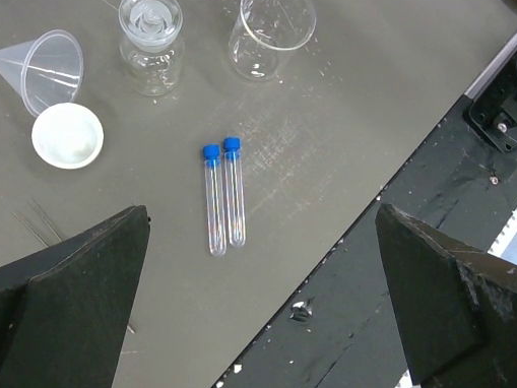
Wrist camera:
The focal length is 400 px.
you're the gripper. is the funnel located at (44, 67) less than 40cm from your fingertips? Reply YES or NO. YES.
